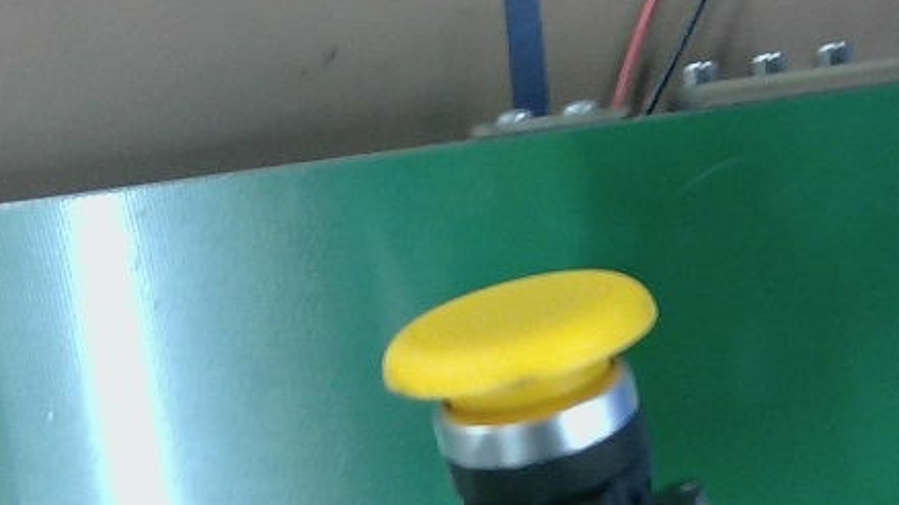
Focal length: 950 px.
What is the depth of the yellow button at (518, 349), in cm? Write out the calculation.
True size ≈ 4.3 cm
Opposite edges: (387, 383), (656, 315)
Size in the image = √((656 − 387)² + (383 − 315)²) = 277 px
Distance from the camera = focal length × true size ÷ size in the image = 950 × 4.3 ÷ 277 = 14.7 cm
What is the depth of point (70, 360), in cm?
20.9
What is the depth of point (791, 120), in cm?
19.9
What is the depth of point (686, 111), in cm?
20.0
